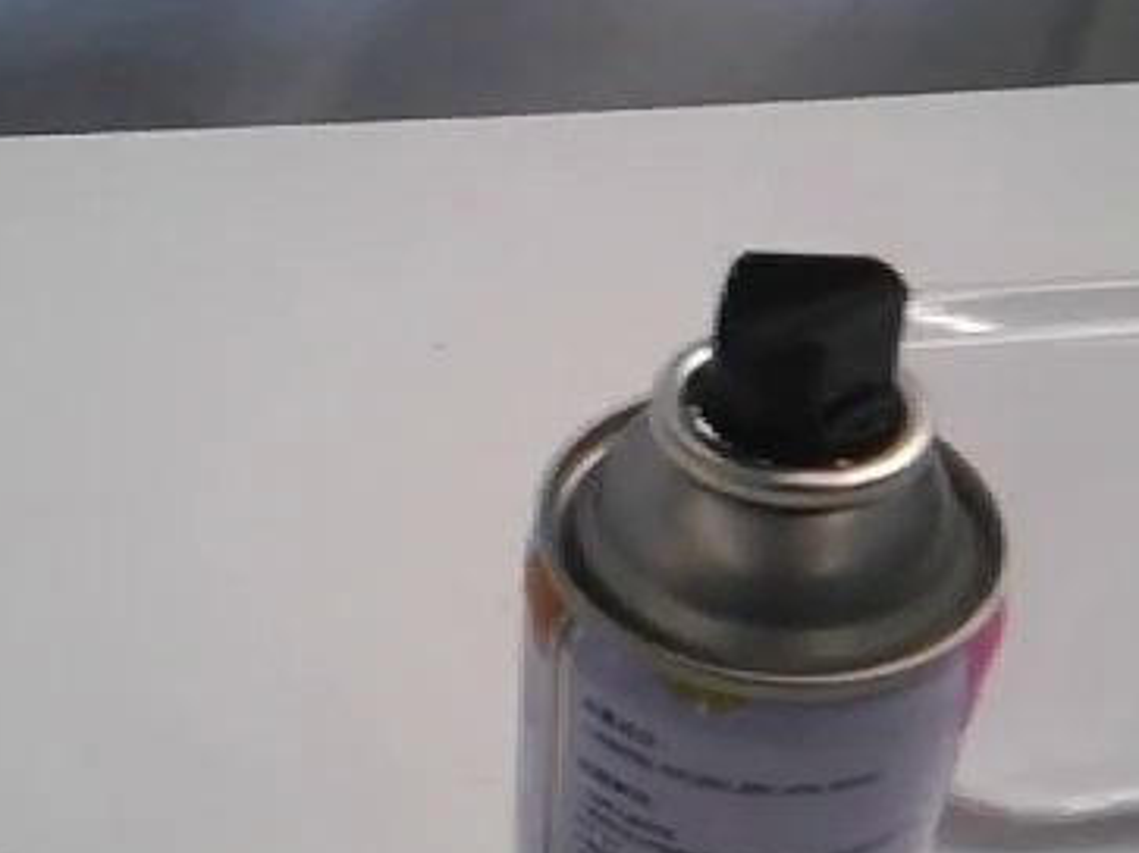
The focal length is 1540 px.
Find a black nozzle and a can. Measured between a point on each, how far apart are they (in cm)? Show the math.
Black nozzle: at (801, 393), depth ≈ 16.8 cm
Can: at (767, 566), depth ≈ 17.4 cm
Difference across the image ≈ 1.9 cm
Depth difference = 17.4 - 16.8 = 0.6 cm
Distance = √(difference across the image² + depth difference²) = √(1.9² + 0.6²) = 2.0 cm
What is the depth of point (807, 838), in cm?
18.9
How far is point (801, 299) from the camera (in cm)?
16.7
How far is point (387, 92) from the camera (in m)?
0.69
